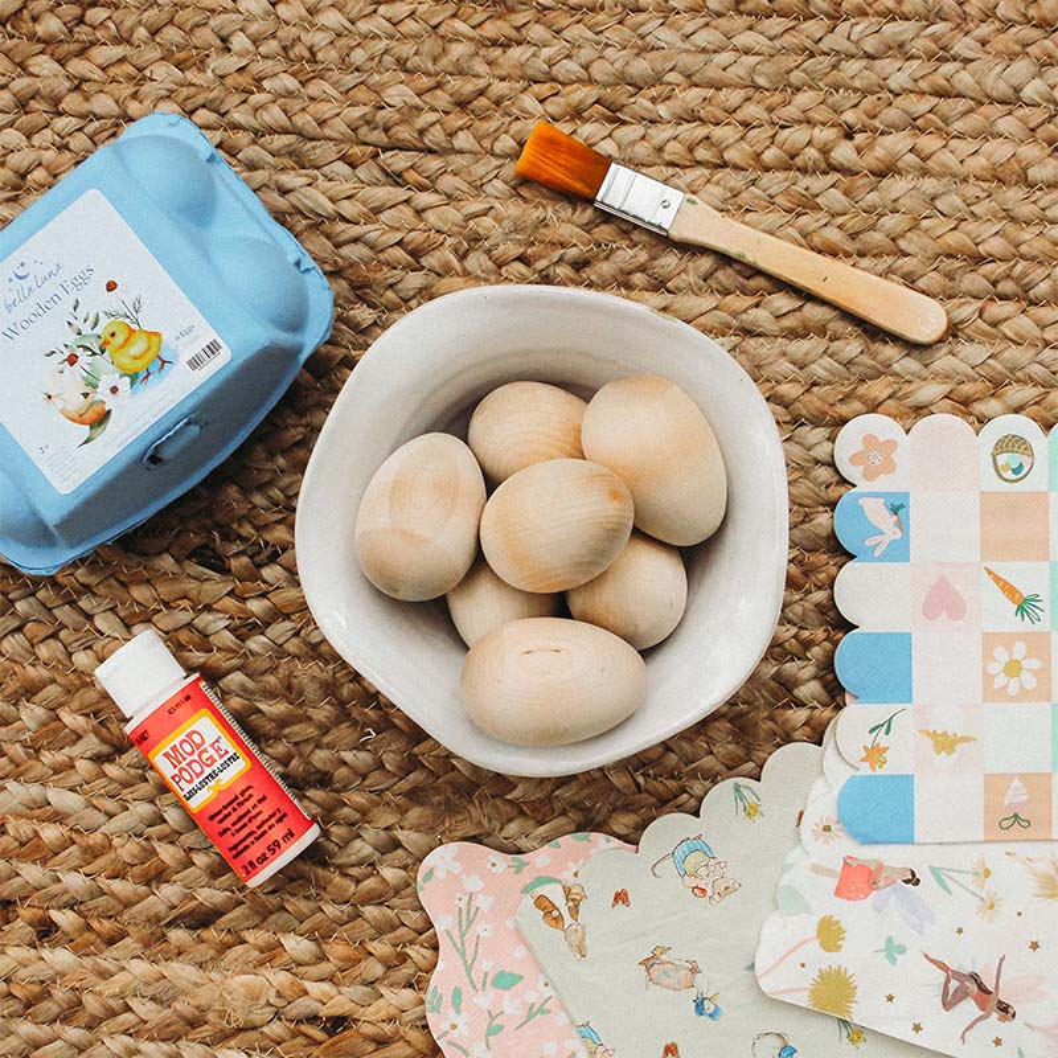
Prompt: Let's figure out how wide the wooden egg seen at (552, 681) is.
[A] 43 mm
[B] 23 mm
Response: [A] 43 mm

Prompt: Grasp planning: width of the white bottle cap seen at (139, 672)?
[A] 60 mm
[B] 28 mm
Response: [B] 28 mm

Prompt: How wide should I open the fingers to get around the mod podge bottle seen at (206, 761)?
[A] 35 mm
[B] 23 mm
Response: [A] 35 mm

